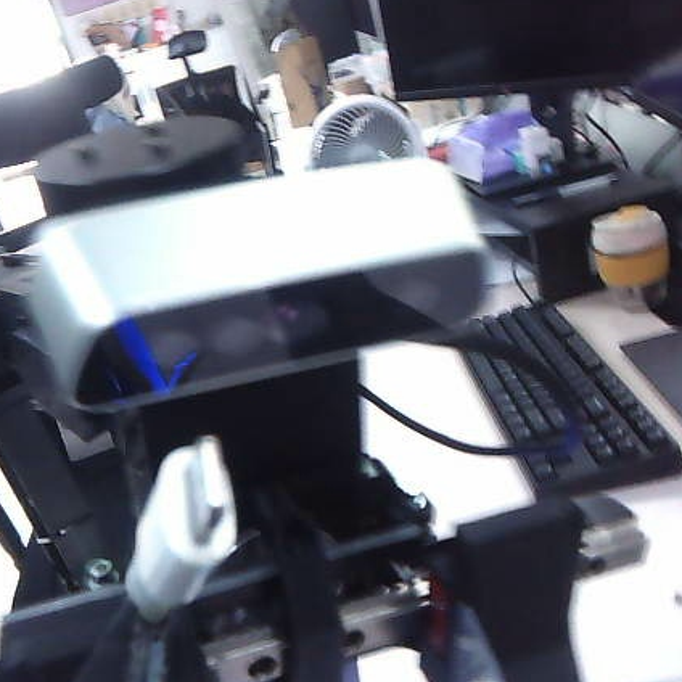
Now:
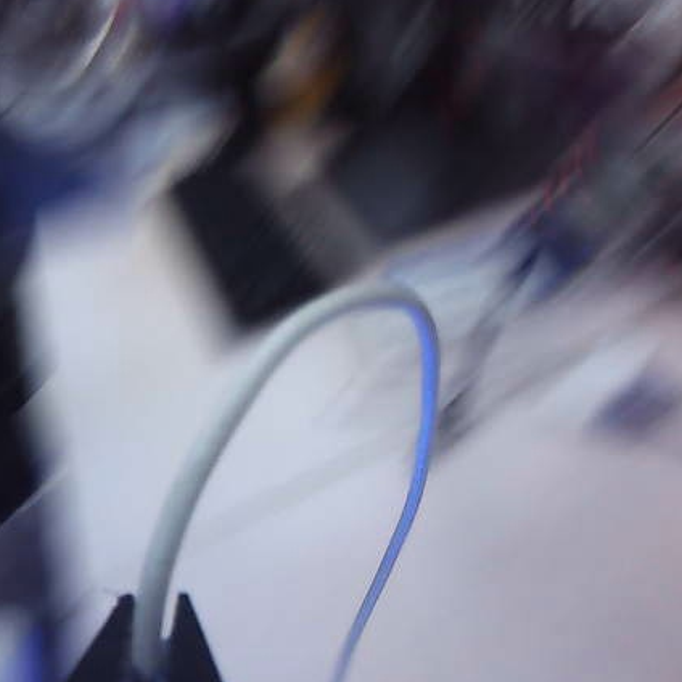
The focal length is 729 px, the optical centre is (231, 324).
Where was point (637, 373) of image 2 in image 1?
out of view
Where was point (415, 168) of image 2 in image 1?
out of view
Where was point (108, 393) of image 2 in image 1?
hidden
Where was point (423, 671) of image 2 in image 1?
out of view
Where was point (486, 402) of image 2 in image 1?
out of view
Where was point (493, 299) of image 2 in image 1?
out of view
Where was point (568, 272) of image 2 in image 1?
out of view
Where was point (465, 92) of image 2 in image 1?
out of view
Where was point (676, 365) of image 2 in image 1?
out of view
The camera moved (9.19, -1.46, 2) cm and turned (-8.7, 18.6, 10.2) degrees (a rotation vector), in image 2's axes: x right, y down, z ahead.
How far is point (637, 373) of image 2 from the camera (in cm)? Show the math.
In image 1: out of view, so can't triangulate
Depth ≈ 61.3 cm
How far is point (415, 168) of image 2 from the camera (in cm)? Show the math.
In image 1: out of view, so can't triangulate
Depth ≈ 94.1 cm
